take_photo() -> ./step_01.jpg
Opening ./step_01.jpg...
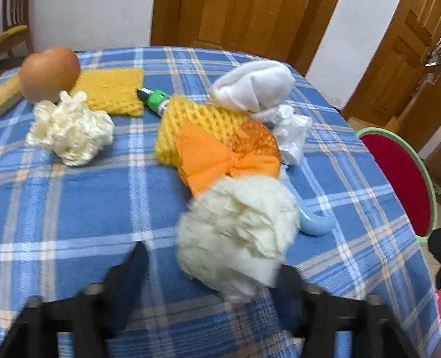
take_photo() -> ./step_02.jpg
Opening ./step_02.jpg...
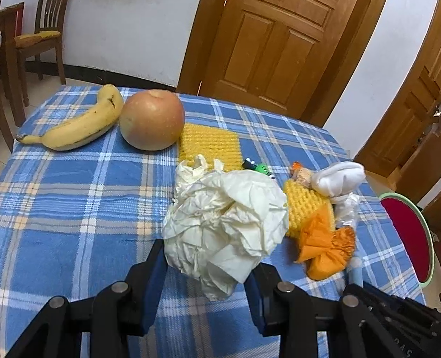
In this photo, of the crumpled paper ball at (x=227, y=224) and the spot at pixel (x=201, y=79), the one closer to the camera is the crumpled paper ball at (x=227, y=224).
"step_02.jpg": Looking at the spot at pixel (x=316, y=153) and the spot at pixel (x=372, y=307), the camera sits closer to the spot at pixel (x=372, y=307).
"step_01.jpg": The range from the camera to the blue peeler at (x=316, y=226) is 14.9 cm.
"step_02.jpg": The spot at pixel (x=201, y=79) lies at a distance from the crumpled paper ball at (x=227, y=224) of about 160.4 cm.
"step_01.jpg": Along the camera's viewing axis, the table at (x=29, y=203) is 11.6 cm out.
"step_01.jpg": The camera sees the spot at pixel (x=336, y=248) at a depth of 15.5 cm.
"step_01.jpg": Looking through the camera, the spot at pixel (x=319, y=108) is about 30.1 cm away.
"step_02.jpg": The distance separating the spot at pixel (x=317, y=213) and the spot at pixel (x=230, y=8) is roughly 150.6 cm.
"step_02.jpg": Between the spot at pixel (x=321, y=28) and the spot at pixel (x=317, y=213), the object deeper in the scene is the spot at pixel (x=321, y=28).
